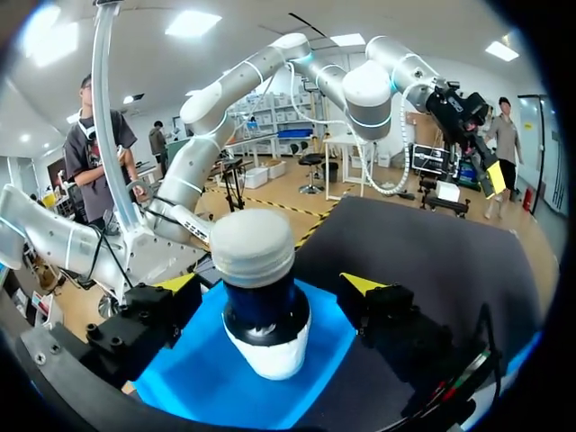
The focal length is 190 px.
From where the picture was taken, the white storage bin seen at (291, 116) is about 4061 millimetres away.
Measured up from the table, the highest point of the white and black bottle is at 205 millimetres.
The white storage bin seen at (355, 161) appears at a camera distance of 3062 millimetres.
